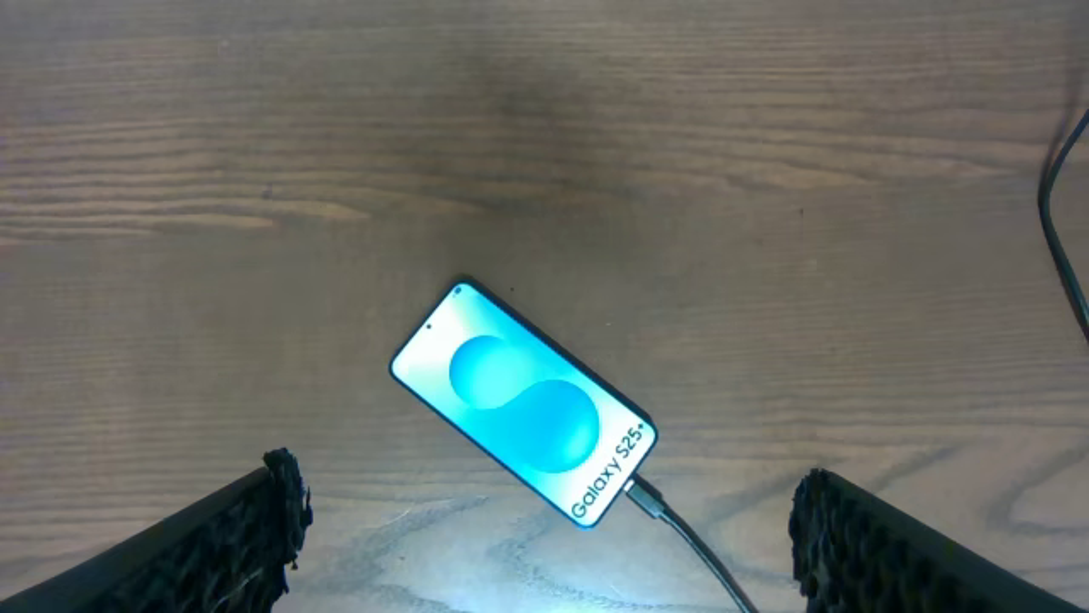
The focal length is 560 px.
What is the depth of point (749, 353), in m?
0.35
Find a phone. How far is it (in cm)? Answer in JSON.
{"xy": [513, 390], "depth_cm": 33.4}
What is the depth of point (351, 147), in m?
0.37
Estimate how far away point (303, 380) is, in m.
0.34
